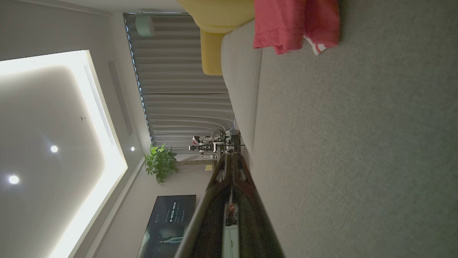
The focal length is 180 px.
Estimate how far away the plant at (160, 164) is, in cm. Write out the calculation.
Actual size: about 72.1 cm
Opposite edges: (159, 148), (163, 182)
Size in the image = sqrt((163 - 159)^2 + (182 - 148)^2) = 34 px
Depth = focal length * actual size / size in the image = 180 * 72.1 / 34 = 381.7 cm
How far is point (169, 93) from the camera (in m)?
3.81
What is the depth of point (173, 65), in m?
3.55
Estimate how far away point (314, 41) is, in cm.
16.0
